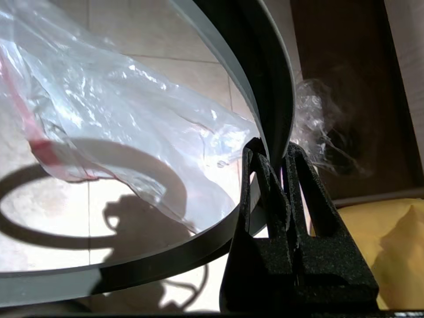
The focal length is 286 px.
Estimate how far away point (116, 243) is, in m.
0.538
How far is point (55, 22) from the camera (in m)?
0.358
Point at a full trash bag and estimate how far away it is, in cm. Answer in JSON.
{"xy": [126, 123], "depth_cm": 39.5}
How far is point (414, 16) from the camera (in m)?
0.440
